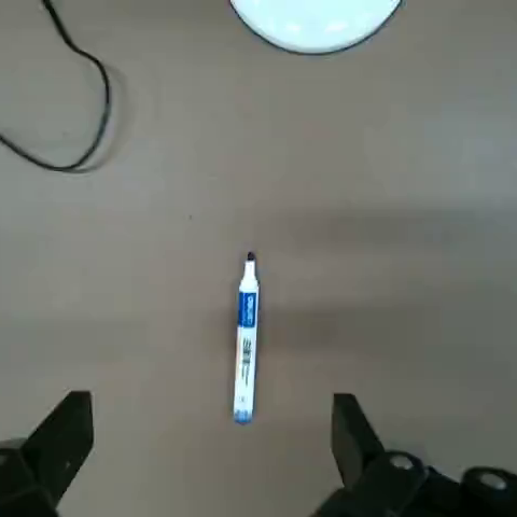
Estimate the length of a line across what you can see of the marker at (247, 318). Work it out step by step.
Physical size ≈ 13.5 cm
Endpoints: (242, 423), (251, 252)
Size in the image = sqrt((251 - 242)^2 + (423 - 252)^2) = 171 px
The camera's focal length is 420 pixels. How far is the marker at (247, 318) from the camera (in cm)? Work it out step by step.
Depth = focal length * physical size / size in the image = 420 * 13.5 / 171 = 33.2 cm
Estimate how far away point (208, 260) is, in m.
0.328
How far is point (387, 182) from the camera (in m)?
0.319
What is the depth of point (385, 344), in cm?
33.5
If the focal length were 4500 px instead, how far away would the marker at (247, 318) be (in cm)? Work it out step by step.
Depth = focal length * physical size / size in the image = 4500 * 13.5 / 171 = 355.3 cm
